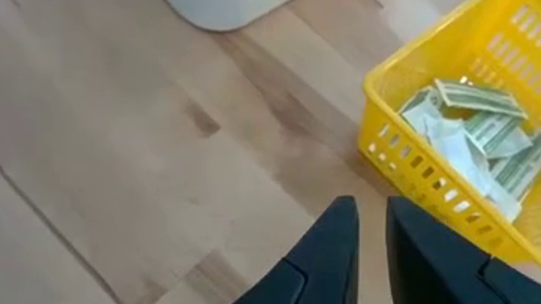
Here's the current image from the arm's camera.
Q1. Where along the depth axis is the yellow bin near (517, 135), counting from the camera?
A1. 27cm.

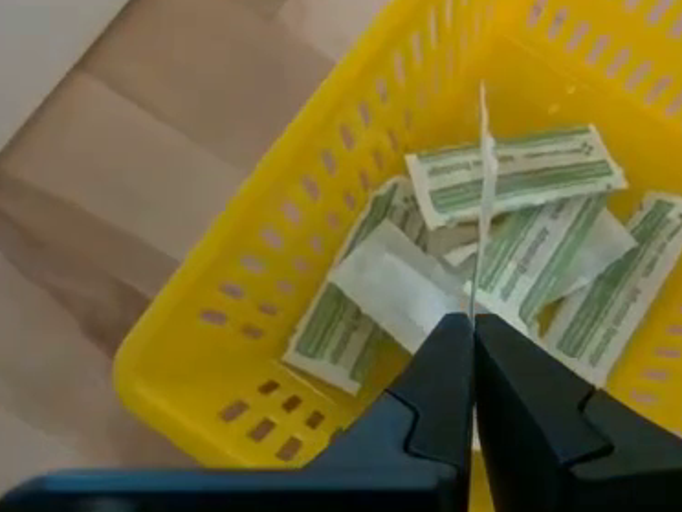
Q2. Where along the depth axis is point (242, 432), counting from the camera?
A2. 12cm.

